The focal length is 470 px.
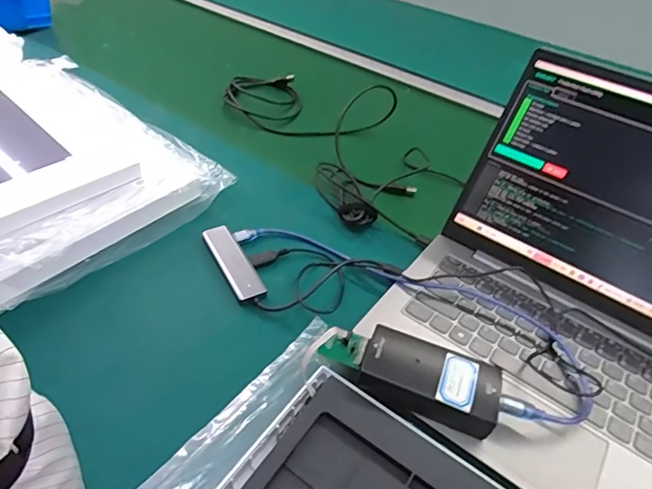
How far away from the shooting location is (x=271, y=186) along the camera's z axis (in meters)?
0.572

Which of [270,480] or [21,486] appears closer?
[21,486]

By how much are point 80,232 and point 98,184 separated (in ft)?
0.200

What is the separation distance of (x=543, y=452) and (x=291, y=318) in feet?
0.731

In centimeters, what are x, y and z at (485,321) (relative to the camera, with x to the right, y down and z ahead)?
(14.6, 7.2, 45.6)

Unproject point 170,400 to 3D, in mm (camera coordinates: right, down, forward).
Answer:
(-125, 125, 372)

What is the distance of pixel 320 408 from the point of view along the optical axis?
357 mm

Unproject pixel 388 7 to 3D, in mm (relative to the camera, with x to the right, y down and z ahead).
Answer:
(167, -640, 1304)

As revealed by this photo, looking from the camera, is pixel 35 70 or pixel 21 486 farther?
pixel 35 70

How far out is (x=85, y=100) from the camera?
0.640m

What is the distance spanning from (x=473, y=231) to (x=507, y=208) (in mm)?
42

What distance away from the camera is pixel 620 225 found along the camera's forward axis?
1.554 ft

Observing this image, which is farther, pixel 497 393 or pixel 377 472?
pixel 497 393

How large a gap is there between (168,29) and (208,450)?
2.991ft

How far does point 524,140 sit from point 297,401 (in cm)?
34.1

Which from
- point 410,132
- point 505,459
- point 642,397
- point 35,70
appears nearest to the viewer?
point 505,459

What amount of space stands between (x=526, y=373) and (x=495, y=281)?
10.4cm

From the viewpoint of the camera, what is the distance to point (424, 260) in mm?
506

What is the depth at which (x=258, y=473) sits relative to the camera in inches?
12.39

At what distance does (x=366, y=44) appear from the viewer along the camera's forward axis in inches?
52.85

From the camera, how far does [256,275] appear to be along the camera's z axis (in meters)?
0.461

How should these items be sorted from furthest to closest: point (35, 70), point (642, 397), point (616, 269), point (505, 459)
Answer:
point (35, 70)
point (616, 269)
point (642, 397)
point (505, 459)

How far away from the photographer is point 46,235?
415 millimetres
